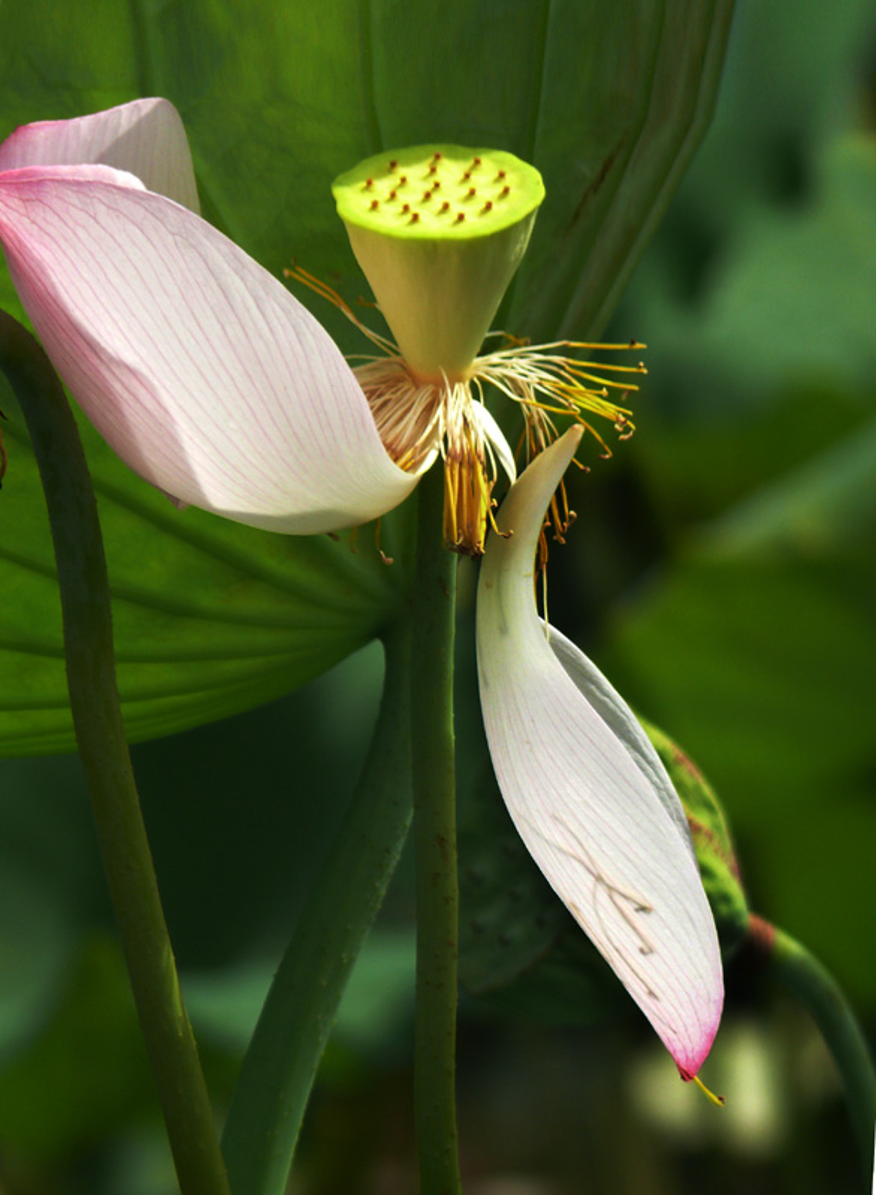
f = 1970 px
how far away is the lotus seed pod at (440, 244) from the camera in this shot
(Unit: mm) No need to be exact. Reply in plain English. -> Approximately 321 millimeters.
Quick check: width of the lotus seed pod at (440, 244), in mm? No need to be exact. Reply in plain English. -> roughly 39 millimeters
